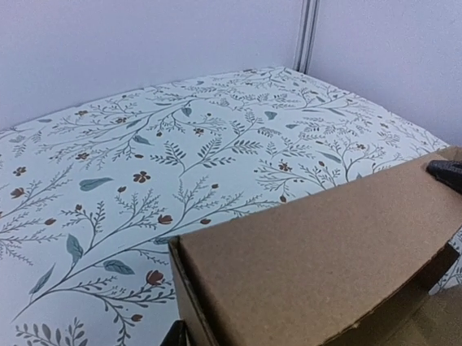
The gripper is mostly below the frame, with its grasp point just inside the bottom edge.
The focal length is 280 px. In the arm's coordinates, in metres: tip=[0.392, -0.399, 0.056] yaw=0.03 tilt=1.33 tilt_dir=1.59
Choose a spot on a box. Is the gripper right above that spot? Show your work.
Box: at (305, 290)
Going straight down, the gripper lands at: (214, 333)
Offset right in the image ≈ 0.019 m
Offset up in the image ≈ -0.007 m (measured parallel to the ground, though from here the point appears above the landing spot)
Image right, in the arm's axes = (cos(yaw), sin(yaw)) = (cos(0.03), sin(0.03)) = (1.000, 0.030)
Image up, in the arm's axes = (-sin(yaw), cos(yaw)) = (-0.030, 1.000)
Move = offset right × image right + offset up × image up = 0.019 × (1.000, 0.030) + (-0.007) × (-0.030, 1.000) = (0.019, -0.006) m
New position = tip + move = (0.392, -0.399) + (0.019, -0.006) = (0.411, -0.405) m
Length of the move = √(0.019² + (-0.006)²) = 0.01992 m
Lined up (within 0.02 m)? 0.01992 < 0.02, so yes
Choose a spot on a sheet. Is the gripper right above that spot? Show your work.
Sheet: at (75, 195)
Going straight down, the gripper lands at: (214, 333)
Offset right in the image ≈ -0.121 m
Offset up in the image ≈ 0.134 m
Image right, in the arm's axes = (cos(yaw), sin(yaw)) = (cos(0.03), sin(0.03)) = (1.000, 0.030)
Image up, in the arm's axes = (-sin(yaw), cos(yaw)) = (-0.030, 1.000)
Move = offset right × image right + offset up × image up = -0.121 × (1.000, 0.030) + 0.134 × (-0.030, 1.000) = (-0.125, 0.130) m
New position = tip + move = (0.392, -0.399) + (-0.125, 0.130) = (0.267, -0.269) m
Length of the move = √((-0.125)² + 0.130²) = 0.180 m
Lined up (within 0.02 m)? 0.180 ≥ 0.02, so no
